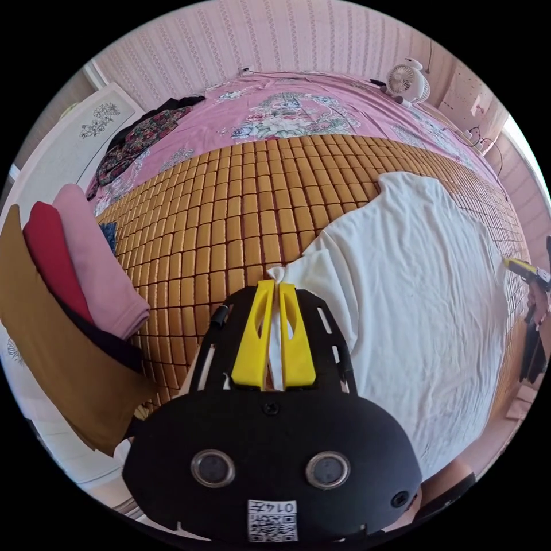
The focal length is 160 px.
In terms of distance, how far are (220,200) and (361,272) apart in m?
0.23

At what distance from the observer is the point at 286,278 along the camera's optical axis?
0.19 meters

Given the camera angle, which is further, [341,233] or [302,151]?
[302,151]

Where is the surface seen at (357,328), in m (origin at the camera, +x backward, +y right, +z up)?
(-0.170, 0.092, -0.054)

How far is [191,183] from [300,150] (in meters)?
0.21

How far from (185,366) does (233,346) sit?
171 millimetres

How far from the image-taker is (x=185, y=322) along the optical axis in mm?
190

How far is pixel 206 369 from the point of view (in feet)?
0.20

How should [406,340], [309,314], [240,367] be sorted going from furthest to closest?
[406,340], [309,314], [240,367]

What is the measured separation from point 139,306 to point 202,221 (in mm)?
155

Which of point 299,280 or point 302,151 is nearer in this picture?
point 299,280

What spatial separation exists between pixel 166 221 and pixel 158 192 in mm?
108

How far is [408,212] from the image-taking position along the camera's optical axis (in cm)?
18.8

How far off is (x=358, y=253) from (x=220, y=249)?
0.583 feet

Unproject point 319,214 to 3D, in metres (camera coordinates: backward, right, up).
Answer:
(-0.208, 0.058, 0.091)

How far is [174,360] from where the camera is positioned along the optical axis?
0.18 meters

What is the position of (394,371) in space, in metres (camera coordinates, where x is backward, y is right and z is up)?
(-0.154, 0.148, -0.114)

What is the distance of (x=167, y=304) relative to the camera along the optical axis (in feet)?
0.65

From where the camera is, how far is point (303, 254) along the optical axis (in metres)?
0.19

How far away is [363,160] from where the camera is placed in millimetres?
227

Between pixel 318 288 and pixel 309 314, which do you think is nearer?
pixel 309 314

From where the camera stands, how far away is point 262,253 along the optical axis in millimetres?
202

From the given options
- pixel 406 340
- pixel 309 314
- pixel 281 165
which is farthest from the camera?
pixel 281 165
